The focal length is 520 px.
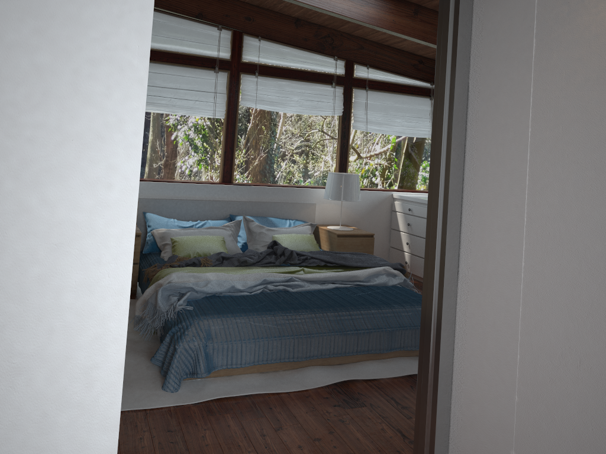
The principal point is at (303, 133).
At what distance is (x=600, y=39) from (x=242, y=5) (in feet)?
15.7

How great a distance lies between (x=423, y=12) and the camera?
189 inches

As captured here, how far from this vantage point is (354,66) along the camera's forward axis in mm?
6060

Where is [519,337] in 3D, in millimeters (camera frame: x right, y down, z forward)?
(526, 495, 1252)

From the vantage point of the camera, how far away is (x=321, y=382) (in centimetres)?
286

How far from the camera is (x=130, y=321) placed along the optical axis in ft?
11.9

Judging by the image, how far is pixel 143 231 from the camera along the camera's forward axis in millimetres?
4954

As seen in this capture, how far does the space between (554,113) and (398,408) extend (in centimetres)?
205

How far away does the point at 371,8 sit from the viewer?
15.1 feet

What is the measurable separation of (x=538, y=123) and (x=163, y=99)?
4.39m

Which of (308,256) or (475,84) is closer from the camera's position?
(475,84)

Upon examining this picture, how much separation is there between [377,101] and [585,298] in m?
5.12

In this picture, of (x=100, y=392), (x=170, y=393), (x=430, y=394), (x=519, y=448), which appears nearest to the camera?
(x=100, y=392)

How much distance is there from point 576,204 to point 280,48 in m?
4.75

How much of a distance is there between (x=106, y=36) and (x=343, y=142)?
5.50 m

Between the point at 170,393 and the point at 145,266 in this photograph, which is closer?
the point at 170,393

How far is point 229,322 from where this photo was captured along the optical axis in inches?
117

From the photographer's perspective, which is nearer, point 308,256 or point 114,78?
point 114,78

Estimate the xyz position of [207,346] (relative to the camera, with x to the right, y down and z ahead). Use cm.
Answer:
(-52, 115, 280)

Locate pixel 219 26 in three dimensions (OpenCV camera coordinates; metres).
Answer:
(-0.87, -1.12, 5.42)

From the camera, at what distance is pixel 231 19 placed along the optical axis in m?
5.53

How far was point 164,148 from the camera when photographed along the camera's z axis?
5.22 metres

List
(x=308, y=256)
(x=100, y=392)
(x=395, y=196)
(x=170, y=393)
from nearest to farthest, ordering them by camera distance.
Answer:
1. (x=100, y=392)
2. (x=170, y=393)
3. (x=308, y=256)
4. (x=395, y=196)
